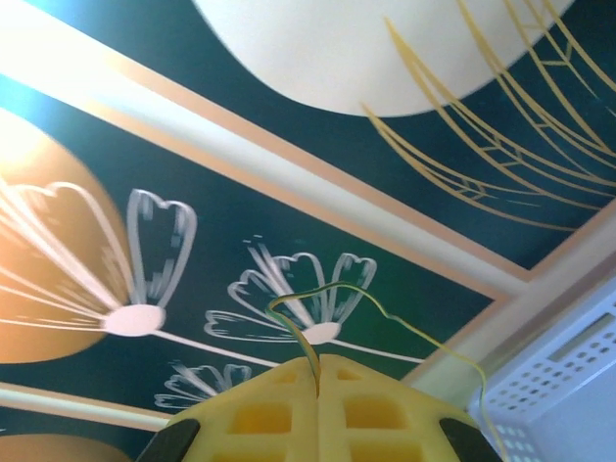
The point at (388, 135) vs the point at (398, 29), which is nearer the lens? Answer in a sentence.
Weighing the point at (388, 135) against the point at (398, 29) for camera distance, the nearer is the point at (398, 29).
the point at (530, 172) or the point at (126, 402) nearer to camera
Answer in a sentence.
When the point at (530, 172) and the point at (126, 402) are compared by distance to the camera, the closer is the point at (530, 172).
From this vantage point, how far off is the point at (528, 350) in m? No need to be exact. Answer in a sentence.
The point at (528, 350) lies at roughly 0.36 m from the camera.
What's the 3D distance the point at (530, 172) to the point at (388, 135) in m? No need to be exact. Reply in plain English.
Straight-line distance, the point at (530, 172) to the point at (388, 135): 0.12 m.
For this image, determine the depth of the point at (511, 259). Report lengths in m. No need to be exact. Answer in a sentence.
The distance from the camera to the point at (511, 259) is 0.35 m.
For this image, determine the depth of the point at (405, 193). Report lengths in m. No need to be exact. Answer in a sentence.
The camera sees the point at (405, 193) at a depth of 0.29 m.
